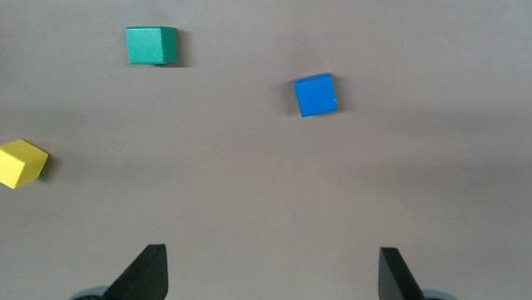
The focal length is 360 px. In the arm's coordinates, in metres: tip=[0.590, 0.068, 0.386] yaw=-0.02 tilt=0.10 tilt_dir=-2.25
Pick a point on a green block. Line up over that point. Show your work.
Green block: pixel (152, 43)
Spot straight below the gripper: (306, 114)
Offset right in the picture ≈ -0.201 m
Offset up in the picture ≈ 0.106 m
Picture right, in the arm's axes = (cos(yaw), sin(yaw)) = (cos(-0.02), sin(-0.02)) = (1.000, -0.020)
Picture up, in the arm's axes = (-sin(yaw), cos(yaw)) = (0.020, 1.000)
Move = offset right * picture right + offset up * picture up = -0.201 * (1.000, -0.020) + 0.106 * (0.020, 1.000) = (-0.199, 0.110) m
Target = tip + move = (0.590, 0.068) + (-0.199, 0.110) = (0.391, 0.178) m
Length of the move = sqrt((-0.199)^2 + 0.110^2) = 0.227 m
Lined up before moving (within 0.02 m)? 0.227 >= 0.02, so no
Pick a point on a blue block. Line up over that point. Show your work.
Blue block: pixel (315, 94)
Spot straight below the gripper: (306, 114)
Offset right in the picture ≈ 0.014 m
Offset up in the picture ≈ 0.035 m
Picture right, in the arm's axes = (cos(yaw), sin(yaw)) = (cos(-0.02), sin(-0.02)) = (1.000, -0.020)
Picture up, in the arm's axes = (-sin(yaw), cos(yaw)) = (0.020, 1.000)
Move = offset right * picture right + offset up * picture up = 0.014 * (1.000, -0.020) + 0.035 * (0.020, 1.000) = (0.015, 0.035) m
Target = tip + move = (0.590, 0.068) + (0.015, 0.035) = (0.605, 0.103) m
Length of the move = sqrt(0.015^2 + 0.035^2) = 0.038 m
Lined up before moving (within 0.02 m)? 0.038 >= 0.02, so no
